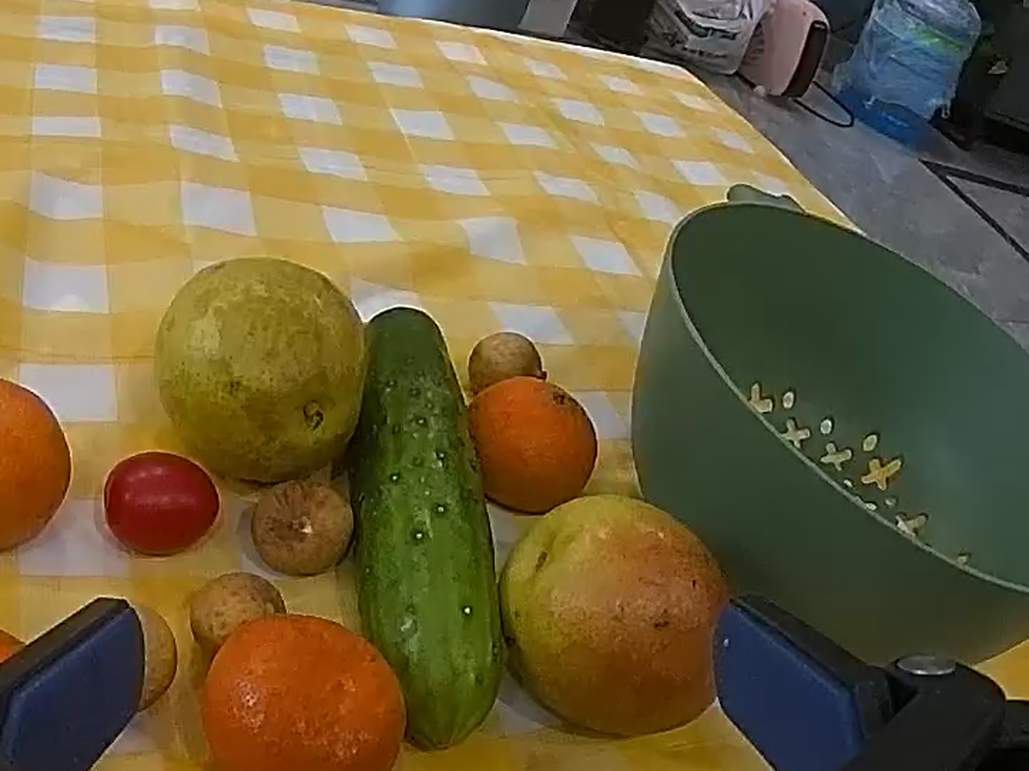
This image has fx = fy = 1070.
Suppose someone rolled the cucumber directly at the cherry tomato at x=161, y=502. Would it head toward the right or left of the photo?
Answer: left
Would cropping away the left half of this picture keep the cherry tomato at x=161, y=502 in view?
Answer: no
Numbering the items starting from the image's right edge, which gets number 1, the reddish-green mango or the cucumber?
Answer: the reddish-green mango
